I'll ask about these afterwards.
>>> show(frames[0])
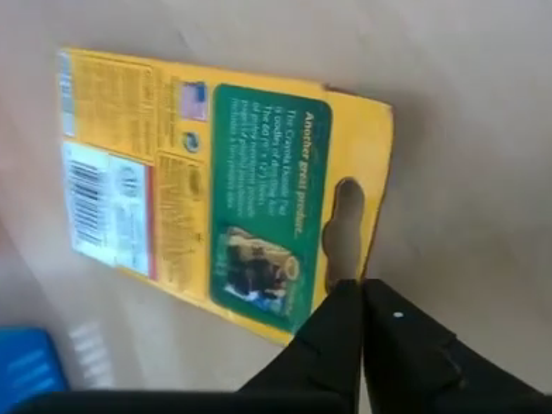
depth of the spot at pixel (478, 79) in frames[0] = 9.0 cm.
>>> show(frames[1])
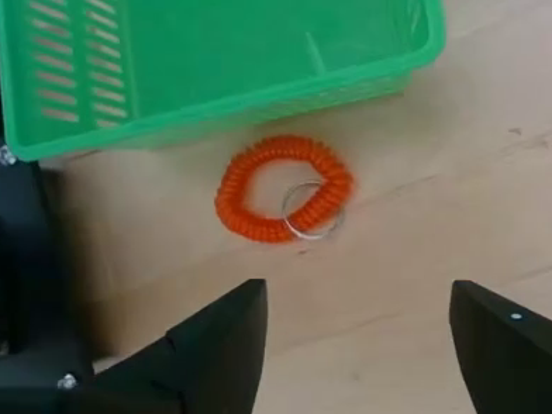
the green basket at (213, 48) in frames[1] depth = 20.9 cm.
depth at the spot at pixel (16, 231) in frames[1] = 21.4 cm.
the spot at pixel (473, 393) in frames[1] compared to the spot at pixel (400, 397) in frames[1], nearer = The spot at pixel (473, 393) in frames[1].
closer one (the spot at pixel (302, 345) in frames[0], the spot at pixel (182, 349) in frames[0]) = The spot at pixel (302, 345) in frames[0].
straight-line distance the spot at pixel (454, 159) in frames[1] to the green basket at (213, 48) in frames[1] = 11.6 cm.
